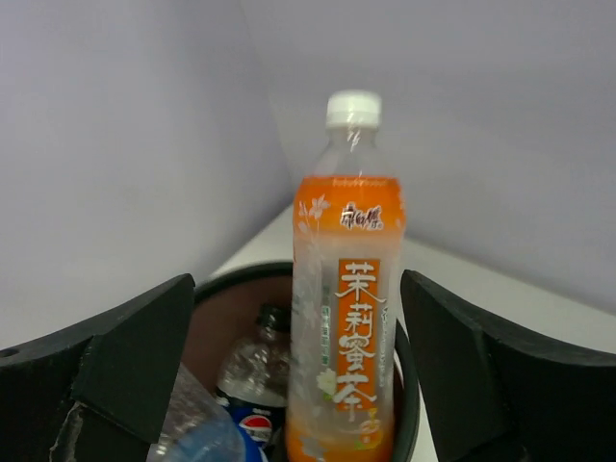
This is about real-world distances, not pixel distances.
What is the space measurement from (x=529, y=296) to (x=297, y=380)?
1.400 ft

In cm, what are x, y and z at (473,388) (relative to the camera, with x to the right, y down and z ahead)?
(3.7, 3.5, 8.5)

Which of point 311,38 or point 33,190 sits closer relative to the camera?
point 33,190

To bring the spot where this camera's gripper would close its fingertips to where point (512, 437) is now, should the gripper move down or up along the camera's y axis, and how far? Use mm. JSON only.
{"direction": "down", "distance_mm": 19}

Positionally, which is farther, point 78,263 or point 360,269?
point 78,263

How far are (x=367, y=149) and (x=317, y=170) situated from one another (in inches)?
1.27

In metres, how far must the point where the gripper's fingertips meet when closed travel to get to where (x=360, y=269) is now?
0.06

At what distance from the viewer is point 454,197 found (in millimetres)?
523

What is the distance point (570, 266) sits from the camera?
46.6cm

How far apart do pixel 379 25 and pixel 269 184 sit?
0.37 meters

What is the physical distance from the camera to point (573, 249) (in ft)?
1.48

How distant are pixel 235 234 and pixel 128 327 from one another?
0.62 m

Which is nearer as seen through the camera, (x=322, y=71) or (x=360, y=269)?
(x=360, y=269)

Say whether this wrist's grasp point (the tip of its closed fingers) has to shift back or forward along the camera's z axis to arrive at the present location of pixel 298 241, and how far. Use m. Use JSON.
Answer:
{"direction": "forward", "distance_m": 0.064}

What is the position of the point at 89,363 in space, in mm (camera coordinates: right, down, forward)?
(-47, 28, 80)

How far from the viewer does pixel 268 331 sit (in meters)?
0.30

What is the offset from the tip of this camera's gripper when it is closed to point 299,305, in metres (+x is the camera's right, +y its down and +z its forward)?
(0.000, 0.021, 0.064)

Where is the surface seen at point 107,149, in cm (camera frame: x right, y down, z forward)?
(-26.6, -11.0, 49.6)

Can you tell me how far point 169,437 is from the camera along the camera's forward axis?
20.9 cm

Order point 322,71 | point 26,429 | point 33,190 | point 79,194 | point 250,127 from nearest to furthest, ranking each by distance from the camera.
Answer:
point 26,429 → point 33,190 → point 79,194 → point 322,71 → point 250,127

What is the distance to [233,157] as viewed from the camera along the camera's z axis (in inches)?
25.74

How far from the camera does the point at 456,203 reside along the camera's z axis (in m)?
0.53

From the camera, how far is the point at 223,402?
0.28m

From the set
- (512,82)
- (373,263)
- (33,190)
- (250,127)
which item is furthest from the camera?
(250,127)

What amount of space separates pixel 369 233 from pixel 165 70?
0.46m

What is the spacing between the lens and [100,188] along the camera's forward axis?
0.50m

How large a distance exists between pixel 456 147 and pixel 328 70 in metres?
0.21
